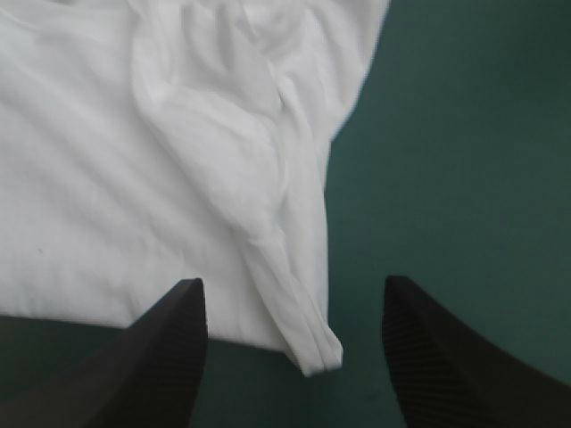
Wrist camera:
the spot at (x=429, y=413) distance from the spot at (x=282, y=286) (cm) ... 16.8
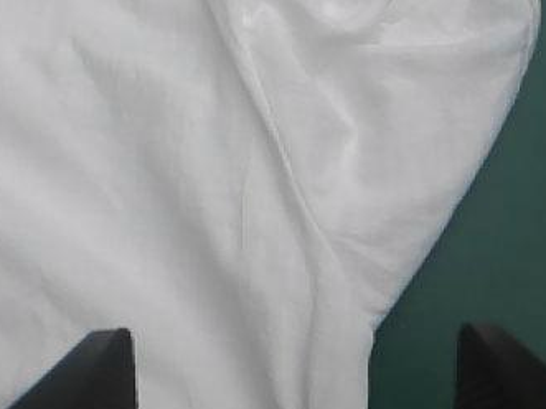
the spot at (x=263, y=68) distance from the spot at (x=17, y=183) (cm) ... 11.1
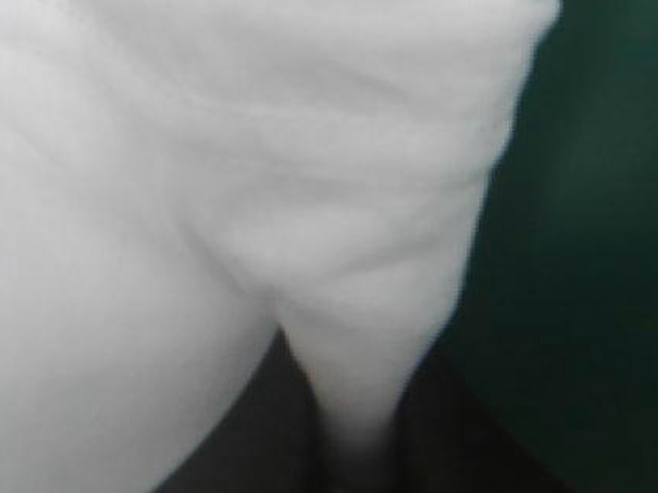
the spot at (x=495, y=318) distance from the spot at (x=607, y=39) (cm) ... 4.2
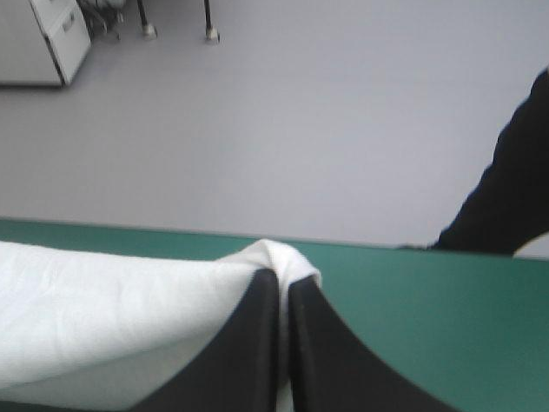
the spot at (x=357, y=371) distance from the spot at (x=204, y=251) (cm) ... 43.2
